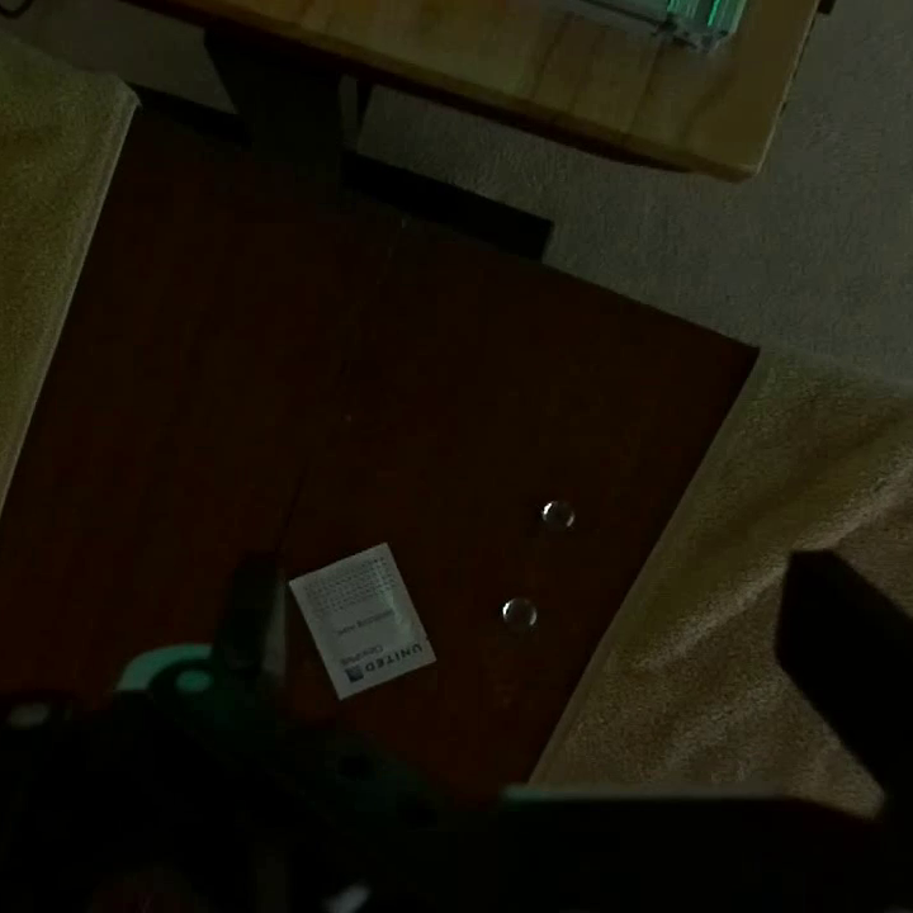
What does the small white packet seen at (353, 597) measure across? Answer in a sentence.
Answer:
The width across the small white packet seen at (353, 597) works out to 0.06m.
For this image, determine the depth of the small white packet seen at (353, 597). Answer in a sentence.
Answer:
From the viewpoint of this photo, the small white packet seen at (353, 597) is 0.56m away.
